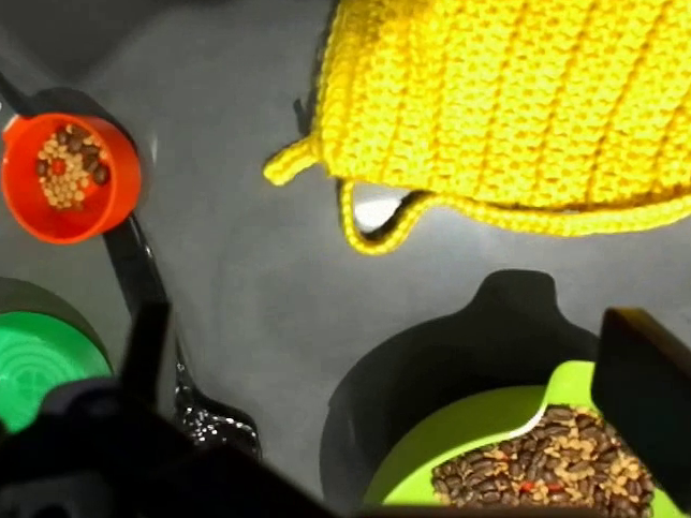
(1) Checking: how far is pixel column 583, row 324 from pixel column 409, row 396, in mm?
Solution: The vector from pixel column 583, row 324 to pixel column 409, row 396 has a length of 99 mm.
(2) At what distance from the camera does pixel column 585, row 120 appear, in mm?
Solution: The camera sees pixel column 585, row 120 at a depth of 377 mm.
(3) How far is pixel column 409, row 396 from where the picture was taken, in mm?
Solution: From the lens, pixel column 409, row 396 is about 449 mm away.
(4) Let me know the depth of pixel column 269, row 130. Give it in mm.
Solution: The distance from the camera to pixel column 269, row 130 comes out to 397 mm.
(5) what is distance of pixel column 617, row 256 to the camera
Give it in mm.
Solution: The scene depth at pixel column 617, row 256 is 419 mm.
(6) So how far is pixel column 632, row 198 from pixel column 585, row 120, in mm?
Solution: The Euclidean distance from pixel column 632, row 198 to pixel column 585, row 120 measures 42 mm.
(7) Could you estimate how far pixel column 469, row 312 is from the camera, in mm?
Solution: The distance from the camera to pixel column 469, row 312 comes out to 431 mm.
